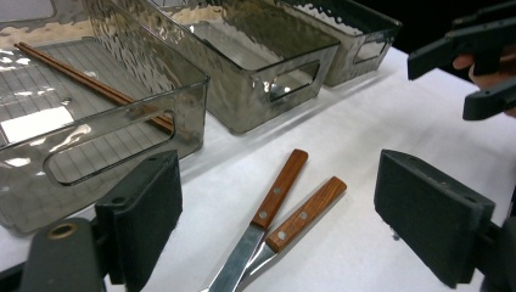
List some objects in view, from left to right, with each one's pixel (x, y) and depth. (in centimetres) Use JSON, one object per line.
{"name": "clear gray plastic bin", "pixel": [63, 145], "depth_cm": 14.9}
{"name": "brown wooden chopsticks", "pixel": [113, 95], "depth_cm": 27.3}
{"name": "wooden handled knife", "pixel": [228, 279], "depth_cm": 16.7}
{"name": "clear gray plastic bin", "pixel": [262, 62], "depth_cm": 39.3}
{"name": "wooden handled knife", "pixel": [279, 239], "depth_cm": 18.8}
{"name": "clear gray plastic bin", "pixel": [365, 34], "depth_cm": 33.8}

